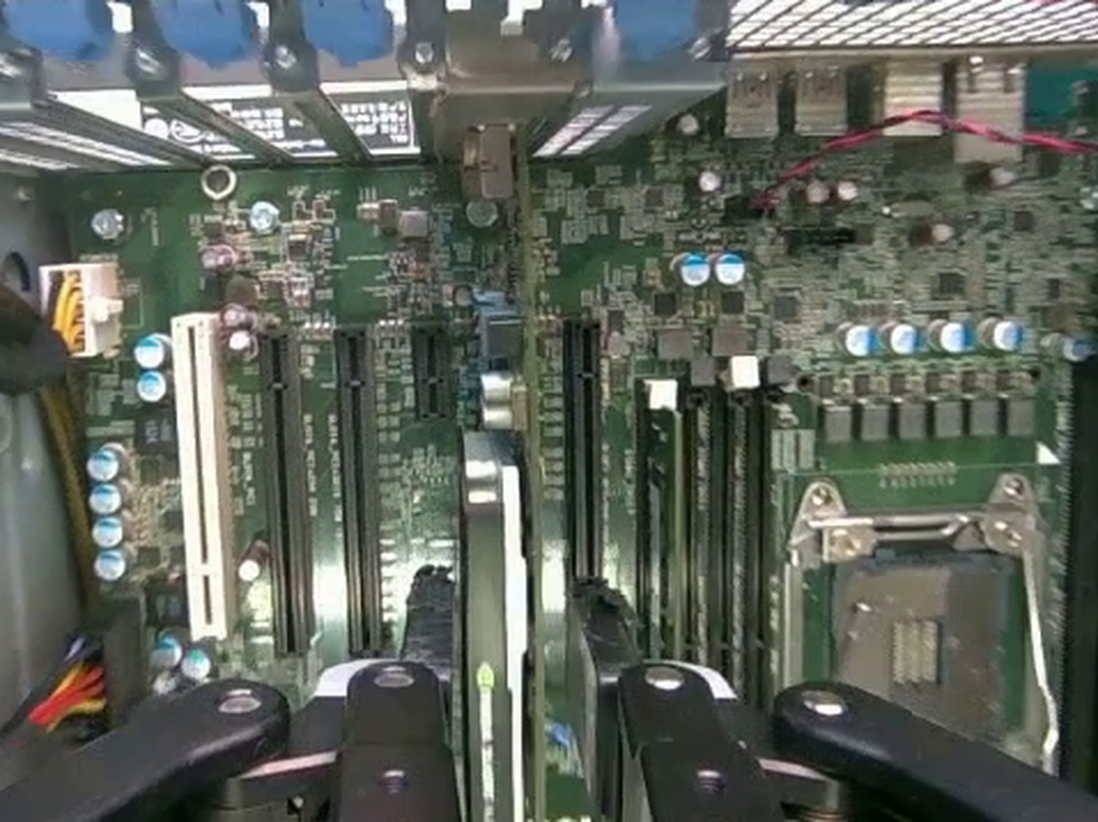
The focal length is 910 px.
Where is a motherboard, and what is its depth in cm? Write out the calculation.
Location: (775, 370)
Edges: (98, 546), (1073, 402)
Apparent span = √((1073 - 98)² + (546 - 402)²) = 986 px
Actual span ≈ 27.3 cm
Distance from the camera = focal length · actual span / apparent span = 910 · 27.3 / 986 = 25.2 cm
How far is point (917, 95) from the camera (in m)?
0.218
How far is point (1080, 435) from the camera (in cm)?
25.3
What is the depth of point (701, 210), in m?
0.245
